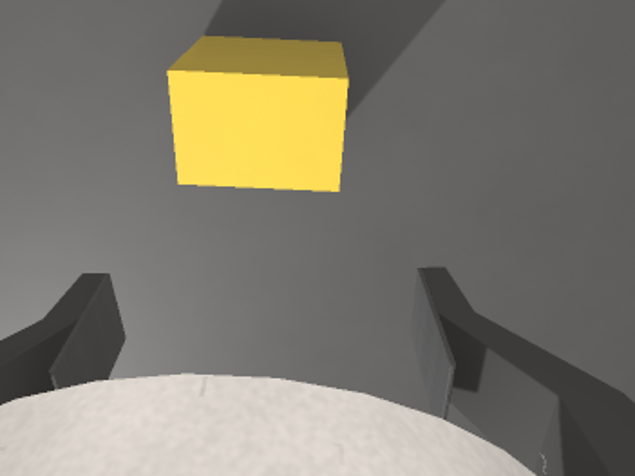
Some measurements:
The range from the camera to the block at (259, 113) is one hundred eighty-seven millimetres.
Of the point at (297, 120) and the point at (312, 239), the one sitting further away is the point at (312, 239).
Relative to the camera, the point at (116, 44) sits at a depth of two hundred thirty-seven millimetres.
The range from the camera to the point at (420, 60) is two hundred forty-one millimetres.
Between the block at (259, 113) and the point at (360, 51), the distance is seventy-seven millimetres.
